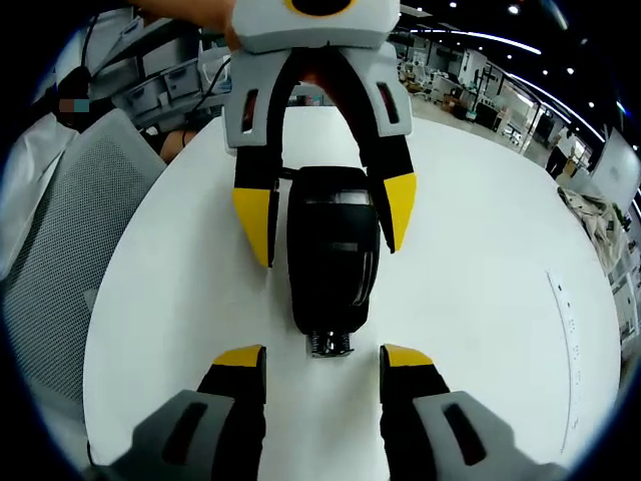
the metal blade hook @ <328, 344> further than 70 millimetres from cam yes
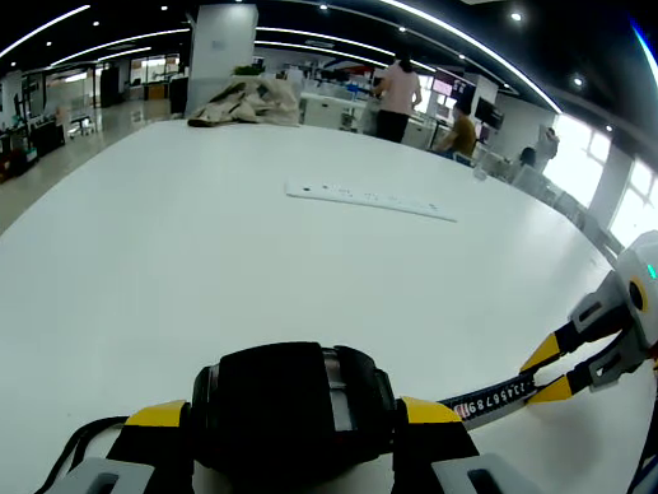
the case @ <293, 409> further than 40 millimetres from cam yes
